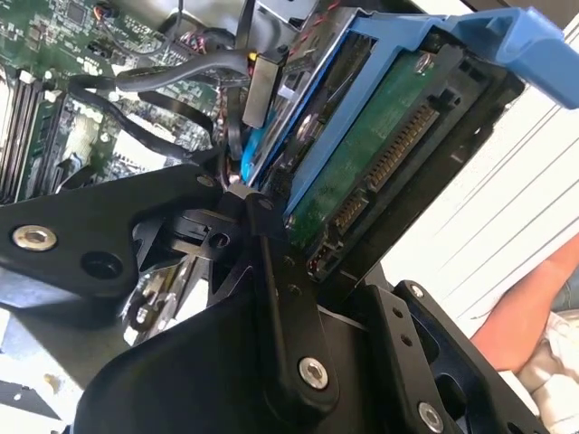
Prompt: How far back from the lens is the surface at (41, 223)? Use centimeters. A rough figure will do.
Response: 7 cm, roughly.

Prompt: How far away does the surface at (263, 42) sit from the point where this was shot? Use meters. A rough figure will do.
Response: That's 0.29 m.

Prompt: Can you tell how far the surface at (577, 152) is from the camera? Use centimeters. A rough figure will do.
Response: That's 35 cm.

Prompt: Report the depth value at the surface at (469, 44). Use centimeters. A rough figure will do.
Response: It's 8 cm away.

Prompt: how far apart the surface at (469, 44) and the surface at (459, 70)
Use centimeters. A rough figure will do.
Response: Estimated: 1 cm.

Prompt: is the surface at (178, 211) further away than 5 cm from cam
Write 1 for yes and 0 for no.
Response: 1

